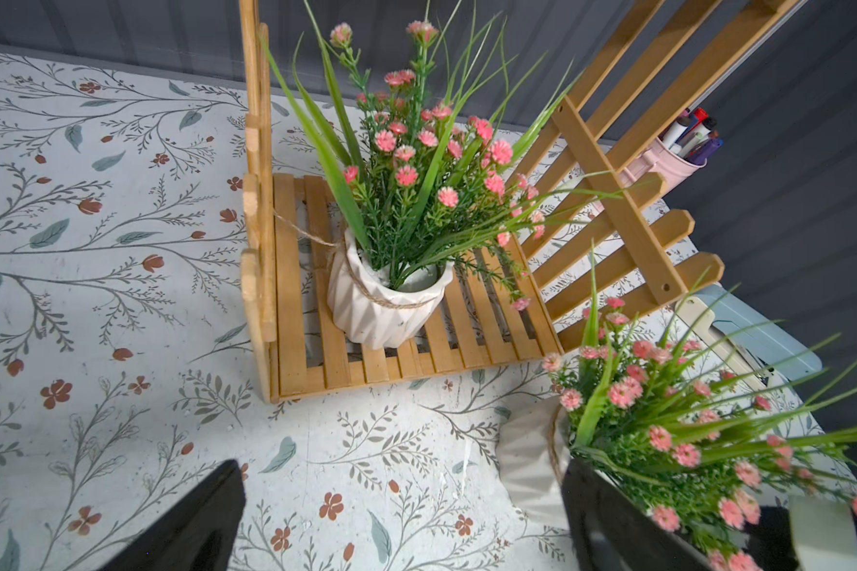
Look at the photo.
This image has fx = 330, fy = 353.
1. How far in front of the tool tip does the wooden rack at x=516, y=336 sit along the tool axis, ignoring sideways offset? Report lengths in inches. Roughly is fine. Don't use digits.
Eight inches
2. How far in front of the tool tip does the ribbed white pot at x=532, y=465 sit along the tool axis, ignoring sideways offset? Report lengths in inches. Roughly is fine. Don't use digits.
Four inches
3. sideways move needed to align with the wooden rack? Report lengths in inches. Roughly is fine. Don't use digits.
Five inches to the right
